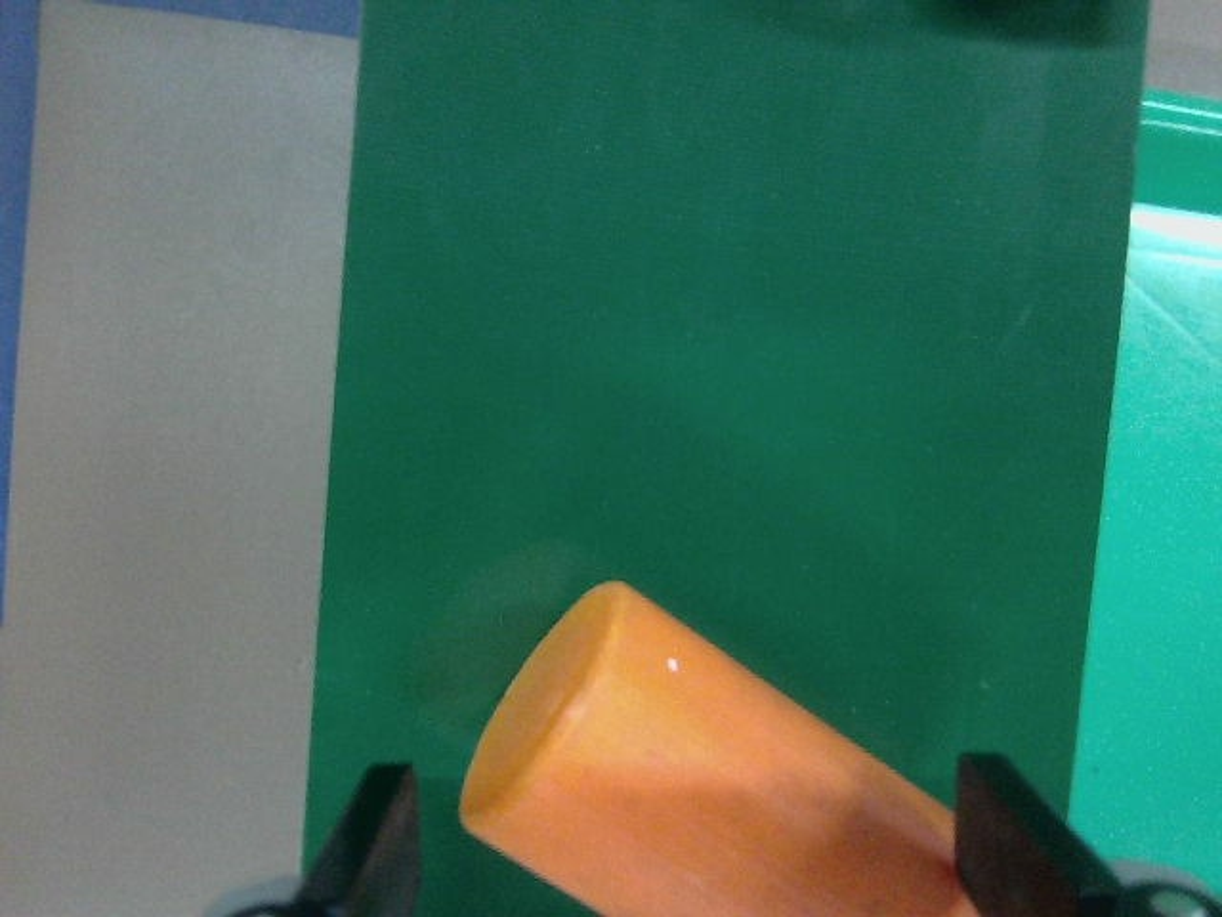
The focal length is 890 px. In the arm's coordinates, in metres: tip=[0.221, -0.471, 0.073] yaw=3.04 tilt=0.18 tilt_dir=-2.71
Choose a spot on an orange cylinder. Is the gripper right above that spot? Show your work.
Orange cylinder: pixel (646, 774)
Where the gripper would land: (680, 778)
Gap right in the image ≈ -0.011 m
Gap up in the image ≈ 0.012 m
Image right, in the arm's axes = (cos(yaw), sin(yaw)) = (cos(3.04), sin(3.04)) = (-0.995, 0.101)
Image up, in the arm's axes = (-sin(yaw), cos(yaw)) = (-0.101, -0.995)
Move = gap right × image right + gap up × image up = -0.011 × (-0.995, 0.101) + 0.012 × (-0.101, -0.995) = (0.010, -0.013) m
New position = tip + move = (0.221, -0.471) + (0.010, -0.013) = (0.231, -0.484) m
Length of the move = √(0.010² + (-0.013)²) = 0.016 m
Lined up (within 0.02 m)? 0.016 < 0.02, so yes
